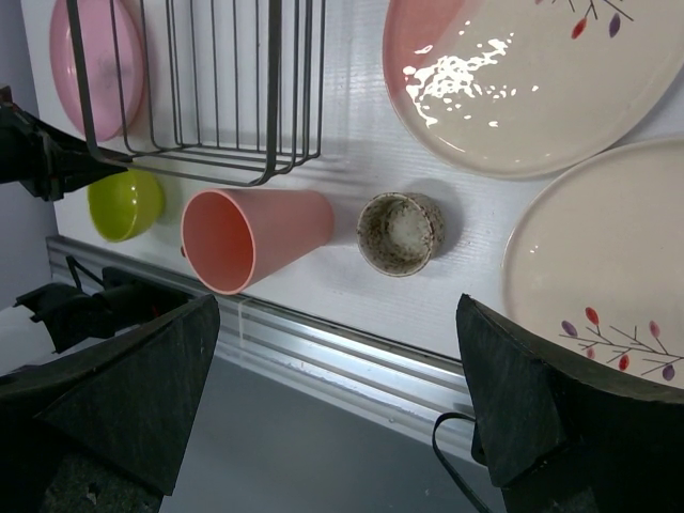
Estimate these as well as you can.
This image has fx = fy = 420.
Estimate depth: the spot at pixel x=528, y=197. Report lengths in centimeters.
32.8 cm
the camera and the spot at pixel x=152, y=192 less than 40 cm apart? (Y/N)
N
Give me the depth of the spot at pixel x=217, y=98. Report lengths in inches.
18.7 in
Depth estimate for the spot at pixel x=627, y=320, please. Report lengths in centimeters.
30.4 cm
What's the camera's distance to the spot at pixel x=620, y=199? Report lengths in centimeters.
29.1 cm
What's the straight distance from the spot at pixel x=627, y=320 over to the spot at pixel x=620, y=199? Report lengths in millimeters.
89 mm
